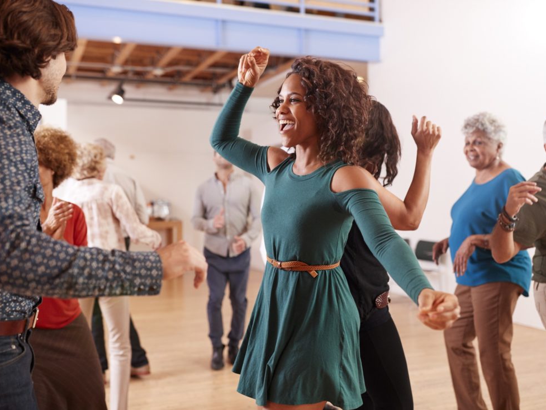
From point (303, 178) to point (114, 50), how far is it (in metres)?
8.69

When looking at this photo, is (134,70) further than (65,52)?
Yes

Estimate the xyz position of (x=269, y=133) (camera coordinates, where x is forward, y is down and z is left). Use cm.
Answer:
(1057, -134, 7)

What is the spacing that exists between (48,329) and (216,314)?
2.45 meters

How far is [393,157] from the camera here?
2.27 metres

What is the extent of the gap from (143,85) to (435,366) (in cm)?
932

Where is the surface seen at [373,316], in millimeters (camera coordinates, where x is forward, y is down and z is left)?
(2134, 421, -379)

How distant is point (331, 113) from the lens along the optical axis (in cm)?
175

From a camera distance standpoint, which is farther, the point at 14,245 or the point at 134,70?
the point at 134,70

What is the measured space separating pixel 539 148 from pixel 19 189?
5074 mm

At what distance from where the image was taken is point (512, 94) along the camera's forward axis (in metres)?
5.50

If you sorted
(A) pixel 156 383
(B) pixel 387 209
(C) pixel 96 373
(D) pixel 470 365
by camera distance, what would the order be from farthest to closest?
(A) pixel 156 383
(D) pixel 470 365
(C) pixel 96 373
(B) pixel 387 209

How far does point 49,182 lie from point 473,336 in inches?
91.9

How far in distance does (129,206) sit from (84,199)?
29 cm

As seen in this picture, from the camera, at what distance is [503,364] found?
9.47 feet

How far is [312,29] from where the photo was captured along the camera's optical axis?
738 cm

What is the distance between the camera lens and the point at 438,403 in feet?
12.0

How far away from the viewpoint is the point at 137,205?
4.70 m

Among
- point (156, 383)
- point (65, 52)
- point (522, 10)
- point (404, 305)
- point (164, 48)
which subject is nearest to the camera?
point (65, 52)

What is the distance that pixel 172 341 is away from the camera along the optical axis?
17.4ft

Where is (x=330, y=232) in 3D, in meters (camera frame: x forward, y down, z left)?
(1.67, 0.08, -0.17)

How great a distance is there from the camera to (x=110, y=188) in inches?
143
